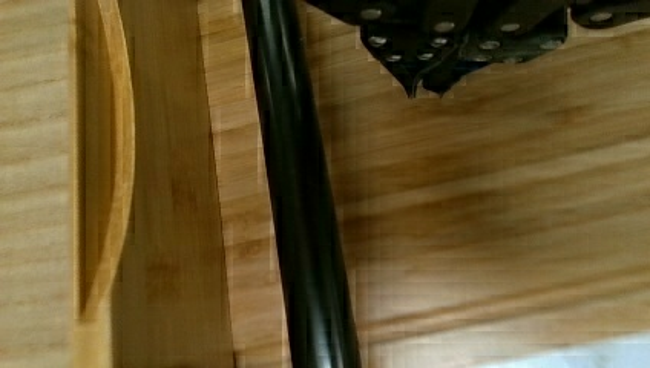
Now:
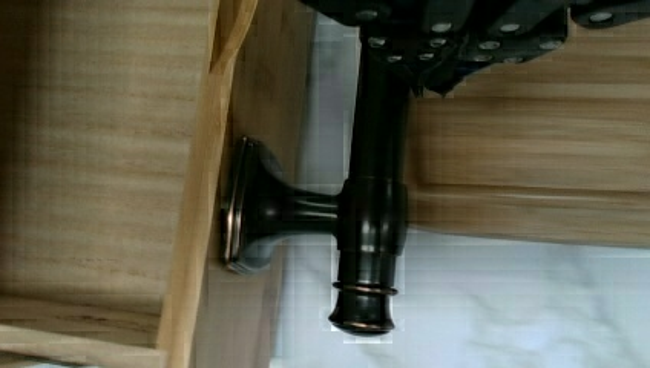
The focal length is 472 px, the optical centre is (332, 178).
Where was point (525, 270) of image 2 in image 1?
out of view
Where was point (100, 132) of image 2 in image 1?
out of view
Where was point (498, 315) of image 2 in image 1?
out of view
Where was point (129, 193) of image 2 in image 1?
out of view
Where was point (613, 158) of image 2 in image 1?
[375, 281]
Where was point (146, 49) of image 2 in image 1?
out of view
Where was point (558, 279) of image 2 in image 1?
out of view
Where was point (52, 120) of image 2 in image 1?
out of view
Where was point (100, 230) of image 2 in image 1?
out of view
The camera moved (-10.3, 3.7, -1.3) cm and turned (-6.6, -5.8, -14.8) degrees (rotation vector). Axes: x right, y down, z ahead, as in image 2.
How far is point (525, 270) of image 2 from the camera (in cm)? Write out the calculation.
Match in image 1: out of view, so can't triangulate
Estimated depth ≈ 23.5 cm
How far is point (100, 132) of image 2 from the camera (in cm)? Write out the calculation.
Match in image 1: out of view, so can't triangulate
Estimated depth ≈ 28.0 cm
